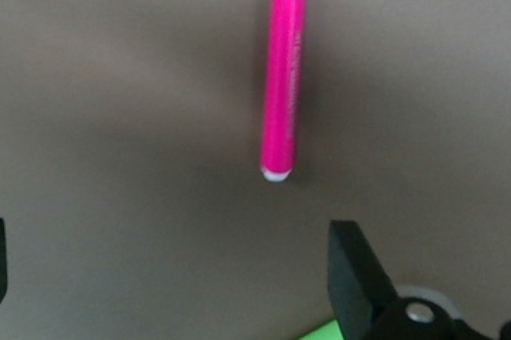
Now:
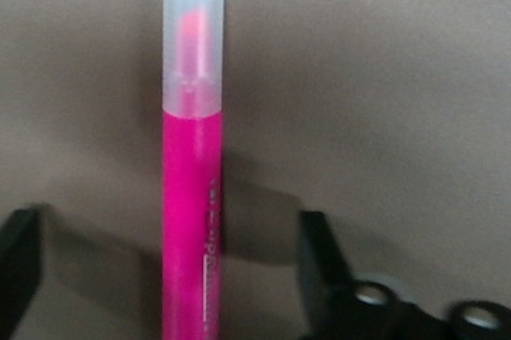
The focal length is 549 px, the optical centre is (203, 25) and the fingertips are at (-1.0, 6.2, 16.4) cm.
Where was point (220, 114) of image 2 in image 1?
out of view
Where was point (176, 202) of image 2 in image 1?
[277, 41]
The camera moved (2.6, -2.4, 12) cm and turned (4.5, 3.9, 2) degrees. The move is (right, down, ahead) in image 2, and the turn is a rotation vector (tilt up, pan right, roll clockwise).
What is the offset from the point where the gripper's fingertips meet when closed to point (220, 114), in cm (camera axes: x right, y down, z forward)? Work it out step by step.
Same point in image 1: out of view, so can't triangulate
Depth ≈ 14.7 cm
Right of the camera = (x - centre x) × depth / focal length = (220 - 203) × 14.7 / 549 = 0.5 cm
Down from the camera = (y - centre y) × depth / focal length = (114 - 25) × 14.7 / 549 = 2.4 cm
From the fingertips = (right, down, depth) - fingertips = (0.5, 2.4, 14.7) - (-1.0, 6.2, 16.4) = (1.5, -3.8, -1.7) cm
Between the fingers? no
